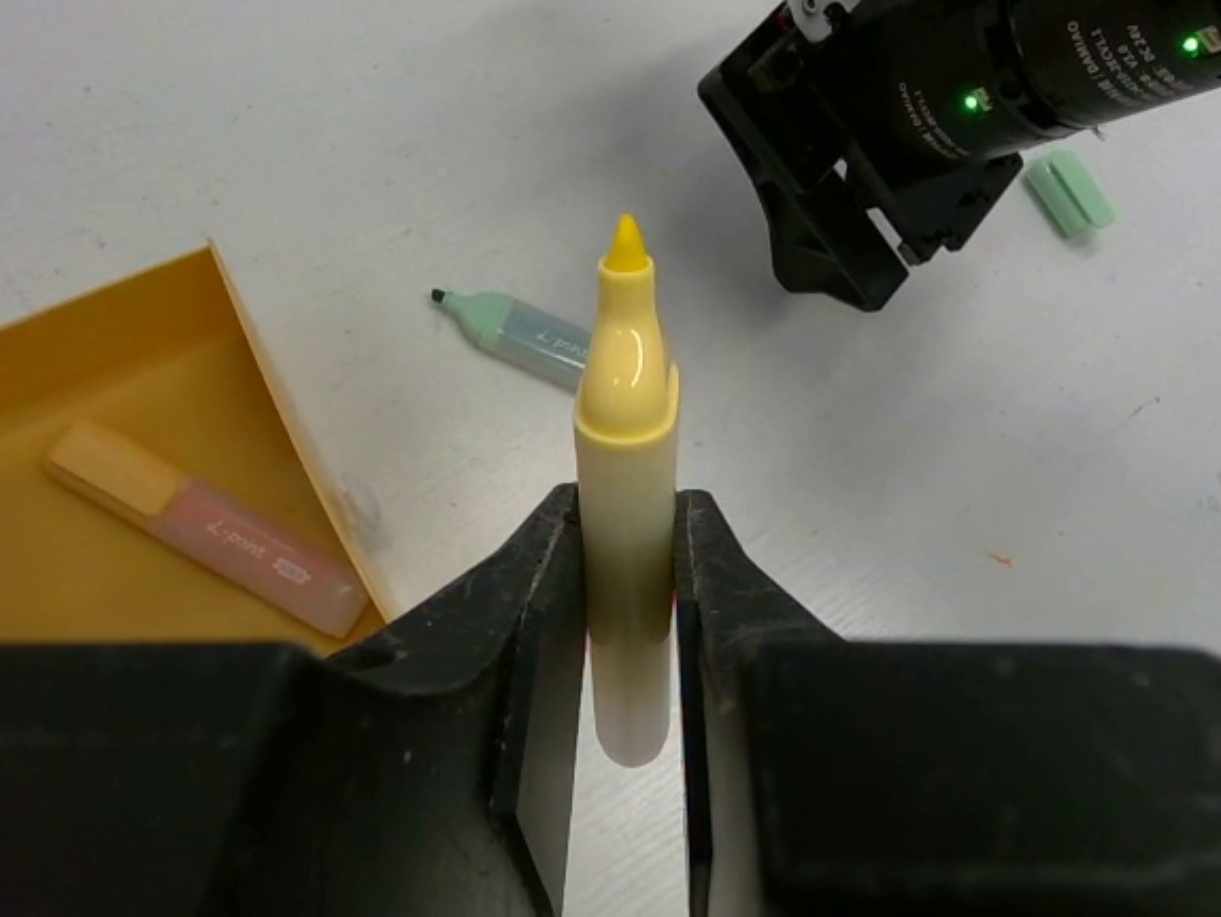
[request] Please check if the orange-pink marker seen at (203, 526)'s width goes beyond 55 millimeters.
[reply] no
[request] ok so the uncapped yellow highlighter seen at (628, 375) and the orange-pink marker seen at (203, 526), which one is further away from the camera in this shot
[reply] the orange-pink marker
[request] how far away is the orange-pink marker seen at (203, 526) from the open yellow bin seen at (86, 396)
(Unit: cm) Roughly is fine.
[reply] 7 centimeters
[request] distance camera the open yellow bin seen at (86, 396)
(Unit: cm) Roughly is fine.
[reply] 29 centimeters
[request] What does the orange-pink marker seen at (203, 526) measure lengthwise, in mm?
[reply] 115 millimeters
